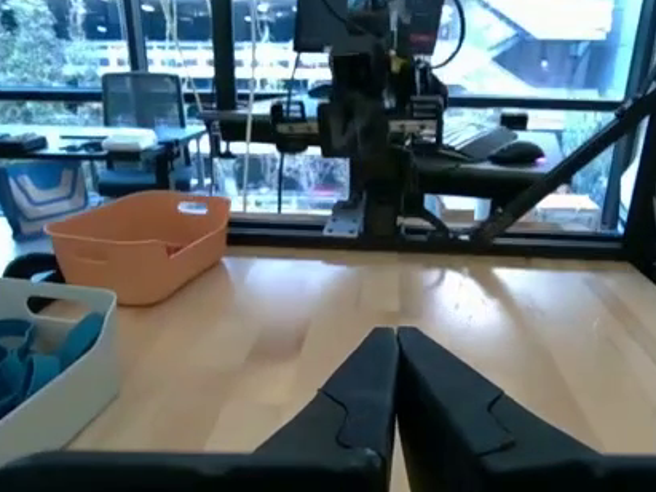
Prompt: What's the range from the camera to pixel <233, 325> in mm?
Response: Roughly 524 mm

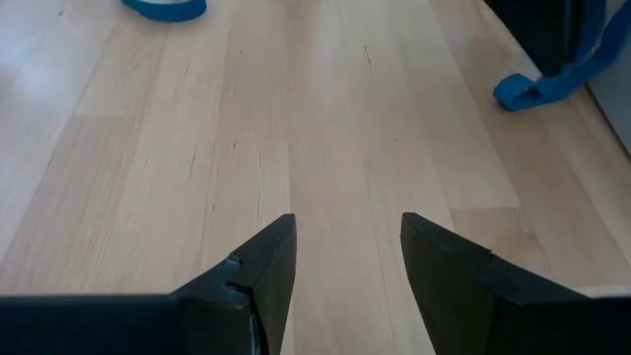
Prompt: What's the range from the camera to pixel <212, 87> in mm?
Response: Roughly 230 mm

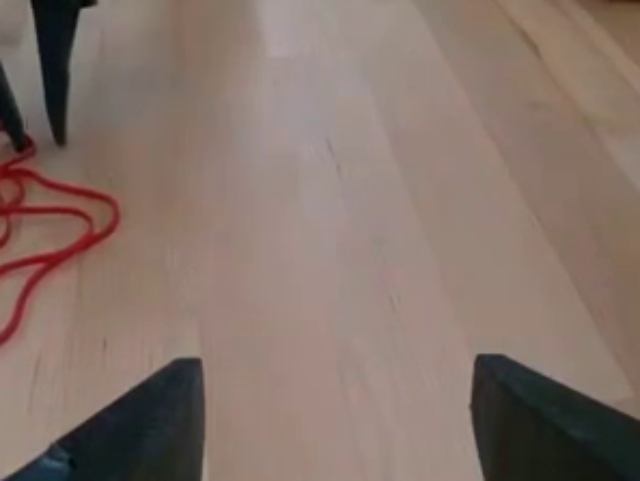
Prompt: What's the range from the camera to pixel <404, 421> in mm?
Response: Roughly 225 mm

